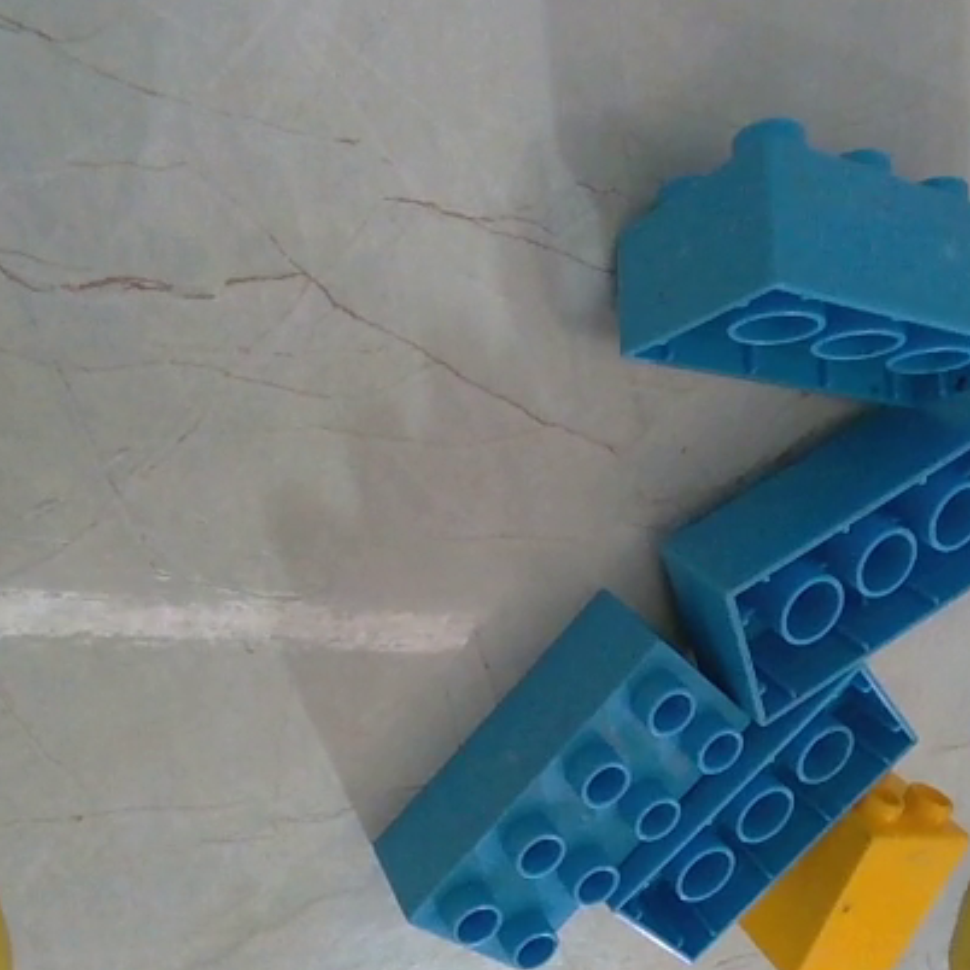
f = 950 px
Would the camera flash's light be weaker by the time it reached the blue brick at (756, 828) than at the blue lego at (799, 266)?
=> yes
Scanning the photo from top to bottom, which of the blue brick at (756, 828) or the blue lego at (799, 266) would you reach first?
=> the blue lego
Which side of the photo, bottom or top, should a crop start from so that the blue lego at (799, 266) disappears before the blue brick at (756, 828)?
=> top
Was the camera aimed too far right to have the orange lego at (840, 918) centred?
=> no
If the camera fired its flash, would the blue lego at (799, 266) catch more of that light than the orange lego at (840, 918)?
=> yes
